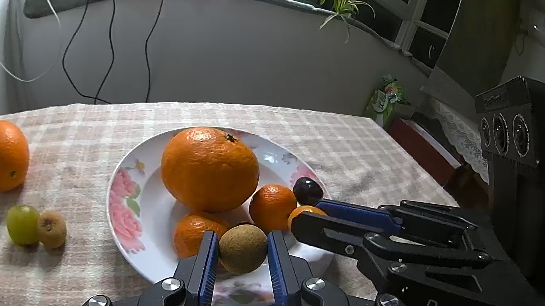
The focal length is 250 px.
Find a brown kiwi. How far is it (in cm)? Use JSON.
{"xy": [243, 249], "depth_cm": 11.4}
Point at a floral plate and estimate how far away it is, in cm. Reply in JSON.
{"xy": [124, 196], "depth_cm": 16.2}
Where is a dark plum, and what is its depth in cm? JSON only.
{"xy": [308, 190], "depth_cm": 18.9}
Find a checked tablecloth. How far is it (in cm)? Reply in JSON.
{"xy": [67, 133], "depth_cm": 23.3}
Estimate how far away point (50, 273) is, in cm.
12.4
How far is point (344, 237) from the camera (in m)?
0.12
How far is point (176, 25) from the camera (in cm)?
47.3
